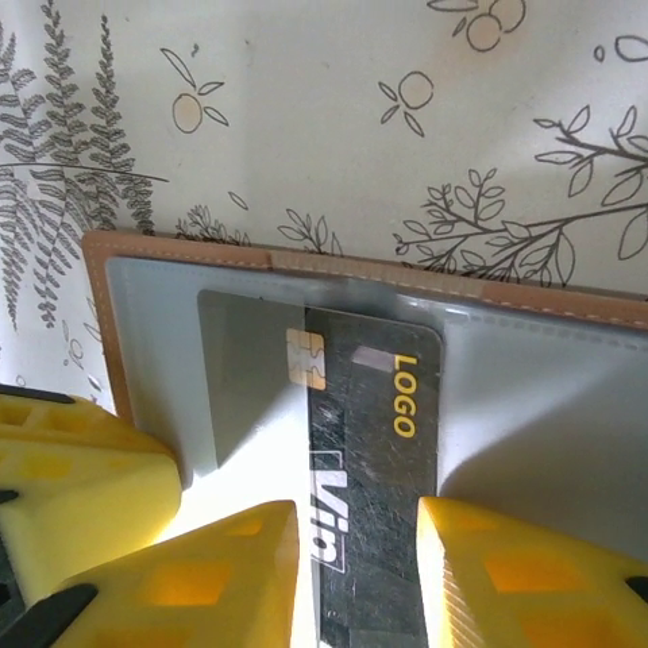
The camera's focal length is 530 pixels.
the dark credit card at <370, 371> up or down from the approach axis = up
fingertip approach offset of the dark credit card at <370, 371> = 1.6 cm
